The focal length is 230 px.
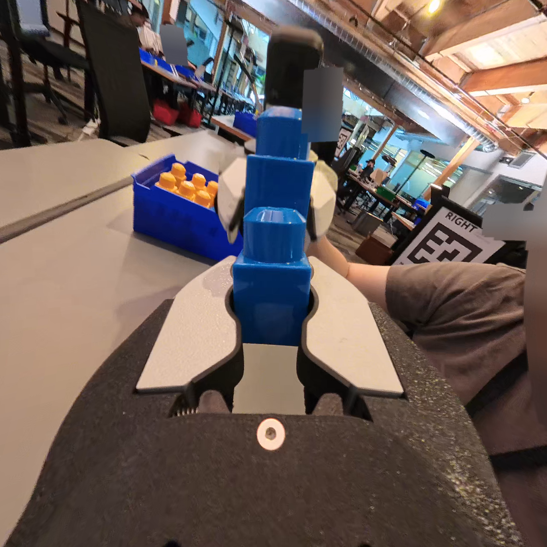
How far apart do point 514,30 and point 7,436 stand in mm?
5218

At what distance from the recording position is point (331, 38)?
4444 mm

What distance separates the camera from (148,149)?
0.846 m

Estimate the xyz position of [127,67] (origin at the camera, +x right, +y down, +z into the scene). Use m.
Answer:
(-0.698, -0.985, 1.095)

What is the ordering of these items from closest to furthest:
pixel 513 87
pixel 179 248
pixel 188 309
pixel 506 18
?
pixel 188 309 < pixel 179 248 < pixel 506 18 < pixel 513 87

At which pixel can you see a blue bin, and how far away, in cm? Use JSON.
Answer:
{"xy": [171, 228], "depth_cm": 41.0}

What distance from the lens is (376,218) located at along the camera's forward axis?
13.895ft

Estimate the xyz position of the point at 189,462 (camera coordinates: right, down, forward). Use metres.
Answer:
(-0.017, 0.037, 0.045)

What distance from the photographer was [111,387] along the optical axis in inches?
2.42

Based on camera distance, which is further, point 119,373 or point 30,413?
point 30,413

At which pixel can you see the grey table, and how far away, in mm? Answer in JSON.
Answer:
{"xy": [74, 296], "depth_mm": 275}

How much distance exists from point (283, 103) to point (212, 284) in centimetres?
19.5

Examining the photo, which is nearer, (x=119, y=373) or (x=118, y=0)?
(x=119, y=373)

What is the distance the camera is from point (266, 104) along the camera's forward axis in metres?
0.213

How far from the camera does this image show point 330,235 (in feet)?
11.239

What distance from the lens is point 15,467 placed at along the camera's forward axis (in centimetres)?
16.3

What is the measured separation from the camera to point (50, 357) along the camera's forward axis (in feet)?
0.722

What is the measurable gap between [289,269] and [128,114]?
4.947ft

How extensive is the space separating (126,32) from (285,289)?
1.630 metres
